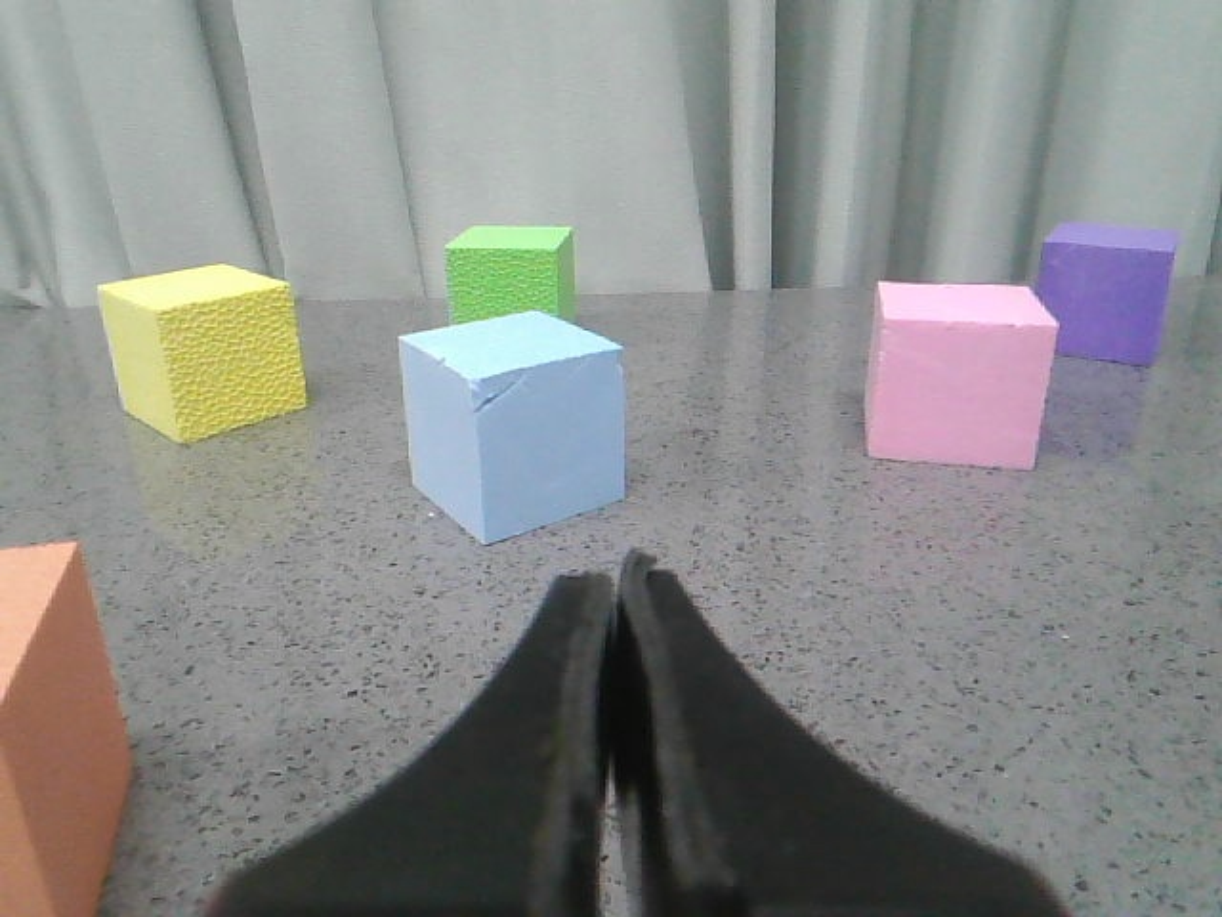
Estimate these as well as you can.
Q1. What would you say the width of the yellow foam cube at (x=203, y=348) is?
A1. Best guess: 0.085 metres.

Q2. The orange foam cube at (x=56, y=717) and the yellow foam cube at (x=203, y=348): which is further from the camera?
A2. My answer is the yellow foam cube.

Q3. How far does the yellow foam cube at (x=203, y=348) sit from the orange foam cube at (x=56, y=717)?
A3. ~0.249 metres

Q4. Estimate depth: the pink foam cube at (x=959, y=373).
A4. 0.361 metres, roughly.

